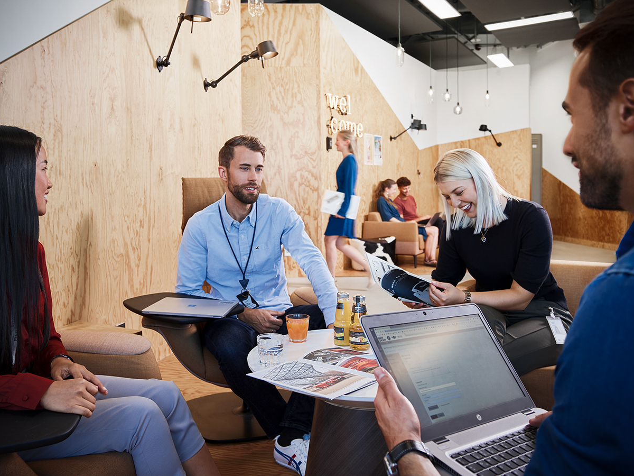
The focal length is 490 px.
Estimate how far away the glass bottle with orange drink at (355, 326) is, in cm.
167.3
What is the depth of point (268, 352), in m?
1.528
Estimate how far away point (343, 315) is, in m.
1.726
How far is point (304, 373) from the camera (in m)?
1.422
